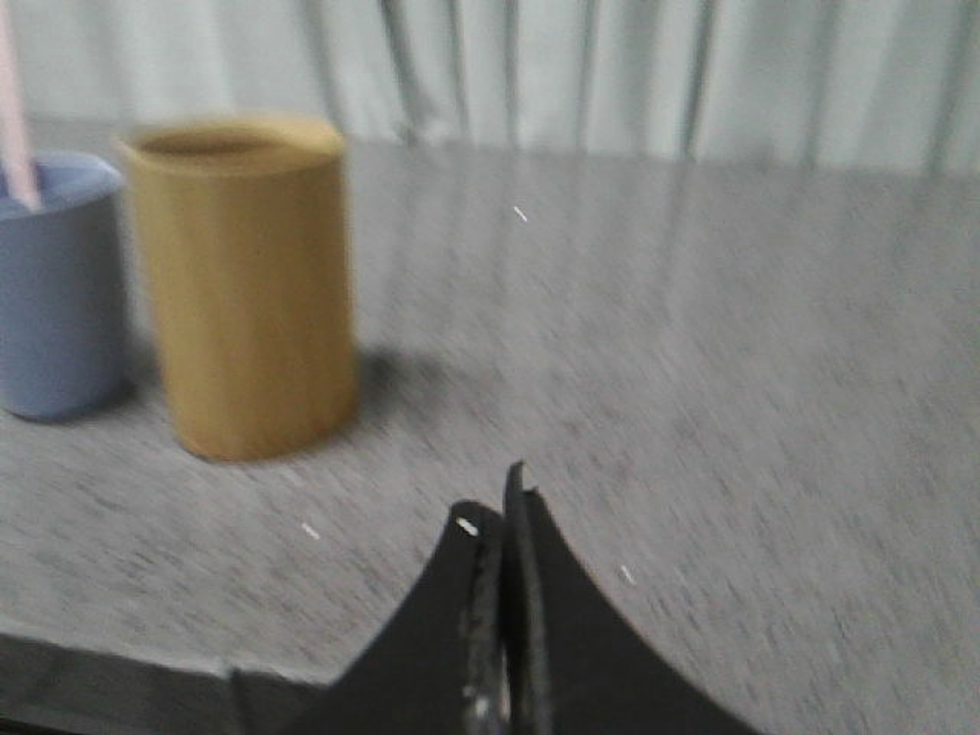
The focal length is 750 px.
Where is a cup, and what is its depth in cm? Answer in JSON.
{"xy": [54, 282], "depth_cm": 30.7}
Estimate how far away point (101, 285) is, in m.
0.325
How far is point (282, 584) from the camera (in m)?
0.259
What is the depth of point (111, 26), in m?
0.820
